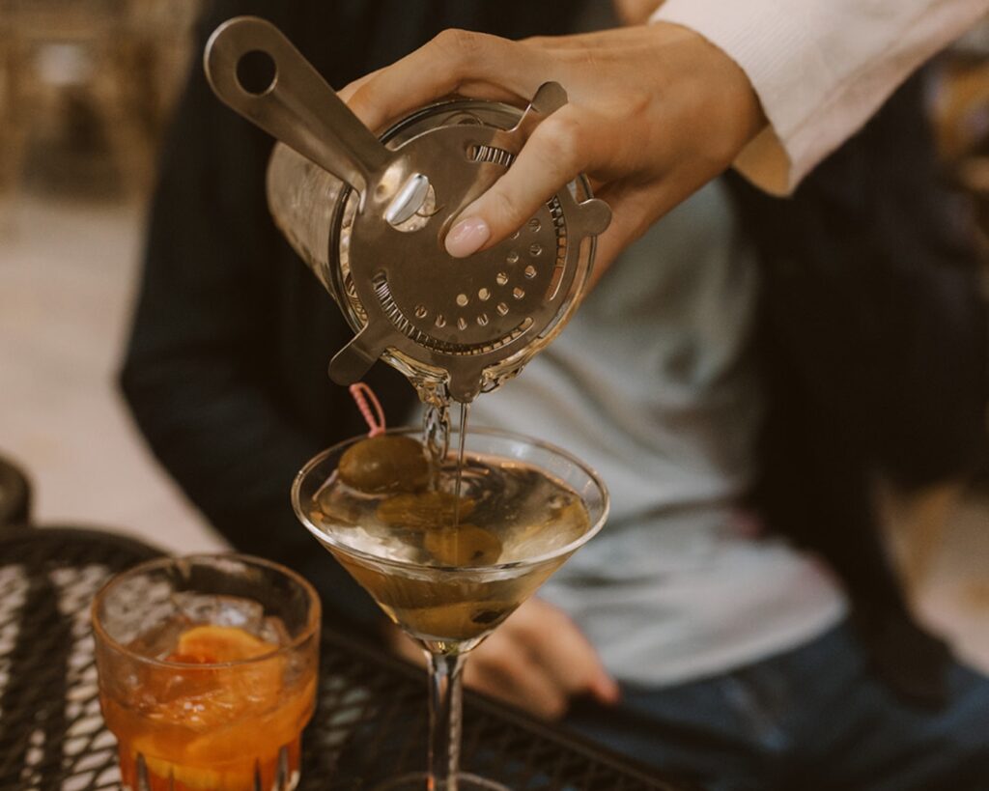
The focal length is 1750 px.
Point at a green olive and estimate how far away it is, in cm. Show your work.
Pixel: (423, 510)
Edges: (377, 512), (472, 507)
Size in pixels = √((472 - 377)² + (512 - 507)²) = 95 px
True size ≈ 3.3 cm
Distance = focal length · true size / size in pixels = 1750 · 3.3 / 95 = 60.8 cm
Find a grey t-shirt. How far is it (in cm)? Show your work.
Pixel: (668, 459)
Edges: (645, 238), (696, 676)
Size in pixels = √((696 - 645)² + (676 - 238)²) = 441 px
True size ≈ 25.2 cm
Distance = focal length · true size / size in pixels = 1750 · 25.2 / 441 = 100.0 cm
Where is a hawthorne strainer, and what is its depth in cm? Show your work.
Pixel: (409, 218)
Edges: (211, 38), (546, 343)
Size in pixels = √((546 - 211)² + (343 - 38)²) = 453 px
True size ≈ 13.8 cm
Distance = focal length · true size / size in pixels = 1750 · 13.8 / 453 = 53.3 cm
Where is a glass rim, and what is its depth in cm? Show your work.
Pixel: (455, 569)
Edges: (292, 506), (609, 506)
Size in pixels = 609 - 292 = 317 px
True size ≈ 10.8 cm
Distance = focal length · true size / size in pixels = 1750 · 10.8 / 317 = 59.6 cm
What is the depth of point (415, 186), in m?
0.516
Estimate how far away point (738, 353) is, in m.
1.032
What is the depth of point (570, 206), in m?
0.550
